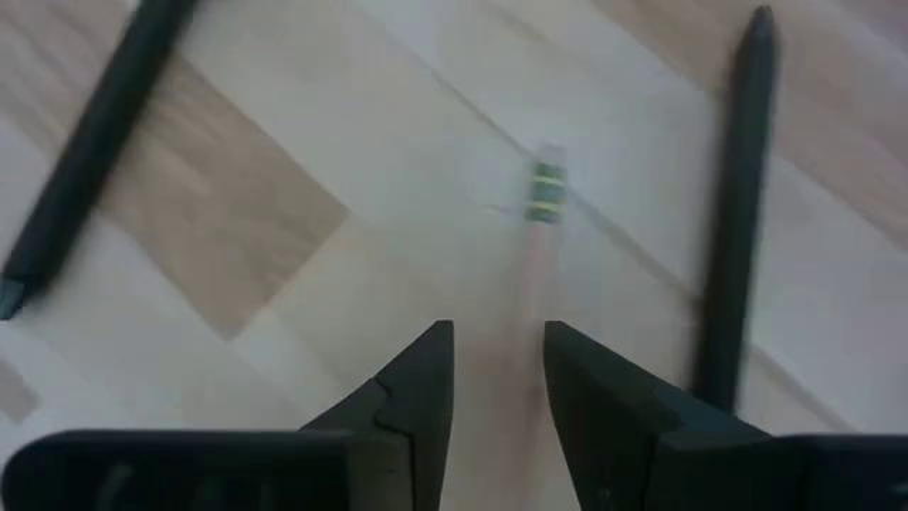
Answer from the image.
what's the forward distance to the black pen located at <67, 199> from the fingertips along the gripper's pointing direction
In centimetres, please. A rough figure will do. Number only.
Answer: 2
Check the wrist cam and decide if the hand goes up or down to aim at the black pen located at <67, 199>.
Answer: up
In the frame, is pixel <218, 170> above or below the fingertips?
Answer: above
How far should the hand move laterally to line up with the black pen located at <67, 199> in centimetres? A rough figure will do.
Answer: left 11
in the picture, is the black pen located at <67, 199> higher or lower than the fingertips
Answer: higher
